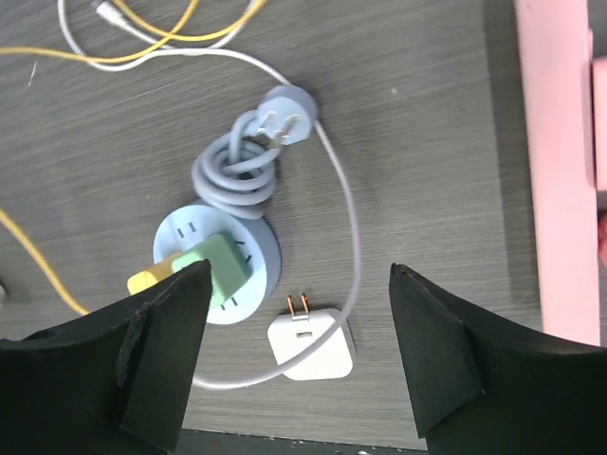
Input: Going sideways from the right border of the picture to the white two-prong adapter, would the path cross the yellow plug seen at [156, 270]'s horizontal position?
1) yes
2) no
Output: 2) no
Input: With left and right reversed by mistake, which of the yellow plug seen at [156, 270] or the white two-prong adapter would be picked as 'the one on the right'?
1) the white two-prong adapter
2) the yellow plug
Output: 2) the yellow plug
Input: To close the horizontal gap between the green plug seen at [230, 270] and the gripper by moving only the green plug seen at [230, 270], should it be shifted left or right?
1) left
2) right
Output: 2) right
